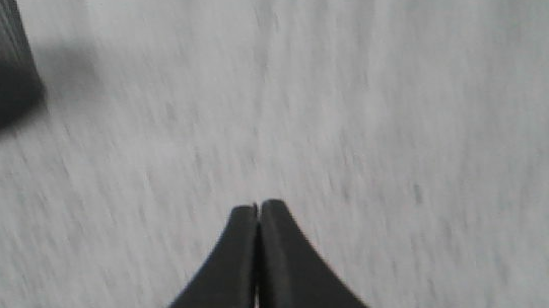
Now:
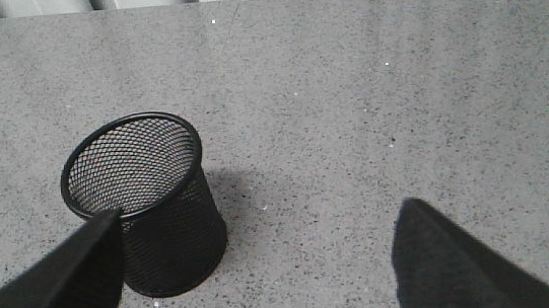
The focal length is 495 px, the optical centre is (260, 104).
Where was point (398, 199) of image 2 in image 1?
[276, 74]
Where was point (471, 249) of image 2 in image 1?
on the gripper
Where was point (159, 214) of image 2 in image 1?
out of view
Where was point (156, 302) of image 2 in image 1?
out of view
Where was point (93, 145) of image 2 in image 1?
out of view
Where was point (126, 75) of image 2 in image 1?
out of view
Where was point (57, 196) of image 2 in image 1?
out of view
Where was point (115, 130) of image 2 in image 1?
out of view
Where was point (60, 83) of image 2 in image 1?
out of view
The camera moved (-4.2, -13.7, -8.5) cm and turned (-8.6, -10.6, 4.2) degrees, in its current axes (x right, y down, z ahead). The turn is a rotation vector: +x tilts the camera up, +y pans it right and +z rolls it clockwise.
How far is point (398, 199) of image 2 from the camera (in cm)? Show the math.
Same point in image 1: (276, 74)
Lens distortion: small
Corrected for the turn = (276, 74) rotated by (8.6, 10.6, -4.2) degrees = (366, -8)
Shift in y = -8 - 199 = -207 px
Pixels from centre = -8 - 104 = -112 px
Depth = (focal length * move down - pixels from centre * move ahead) / shift = (495 * (-13.7) - (-112) * (-8.5)) / (-207) = (-6781.5 - 952) / (-207) = -7733.5 / (-207) = 37.4 cm
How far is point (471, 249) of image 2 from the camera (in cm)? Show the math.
Same point in image 1: it moves with the camera, so can't triangulate
Estimated depth ≈ 8.8 cm
